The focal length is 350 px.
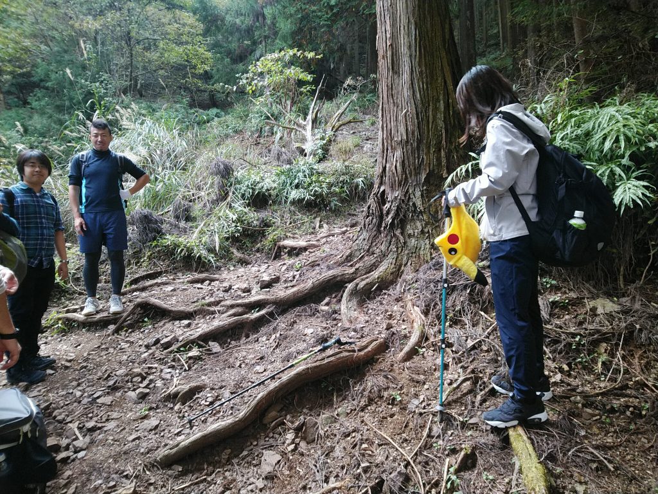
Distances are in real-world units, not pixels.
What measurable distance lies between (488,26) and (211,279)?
48.4 feet

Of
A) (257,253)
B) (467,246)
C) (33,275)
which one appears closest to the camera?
(467,246)

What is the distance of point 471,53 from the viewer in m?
8.97

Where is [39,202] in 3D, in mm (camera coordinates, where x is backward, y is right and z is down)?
(-3279, -2675, -407)

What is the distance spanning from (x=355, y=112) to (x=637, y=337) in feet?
28.9

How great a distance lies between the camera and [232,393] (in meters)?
2.79

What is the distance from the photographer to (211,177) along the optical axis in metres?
6.74

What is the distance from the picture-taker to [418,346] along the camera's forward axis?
2.83 meters

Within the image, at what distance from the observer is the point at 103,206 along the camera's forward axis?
3.89 m

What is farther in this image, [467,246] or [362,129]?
[362,129]

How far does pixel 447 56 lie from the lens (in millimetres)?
3492

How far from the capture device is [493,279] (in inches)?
79.1

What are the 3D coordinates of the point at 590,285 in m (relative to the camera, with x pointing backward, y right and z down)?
(-2.91, 2.14, 0.32)

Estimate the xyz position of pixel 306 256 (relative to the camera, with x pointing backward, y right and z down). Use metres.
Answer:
(-4.73, -0.30, 0.13)

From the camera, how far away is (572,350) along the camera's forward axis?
2562mm

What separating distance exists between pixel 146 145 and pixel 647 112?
332 inches

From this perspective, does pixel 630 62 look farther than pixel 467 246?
Yes

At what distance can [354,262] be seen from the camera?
3785 millimetres

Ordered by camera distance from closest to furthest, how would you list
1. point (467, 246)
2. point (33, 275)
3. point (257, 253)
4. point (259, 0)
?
1. point (467, 246)
2. point (33, 275)
3. point (257, 253)
4. point (259, 0)

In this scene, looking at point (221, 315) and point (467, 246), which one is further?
point (221, 315)

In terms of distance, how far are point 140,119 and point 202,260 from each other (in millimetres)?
5523

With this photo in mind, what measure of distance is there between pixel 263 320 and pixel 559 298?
8.78 ft

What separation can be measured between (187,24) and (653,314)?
1677 cm
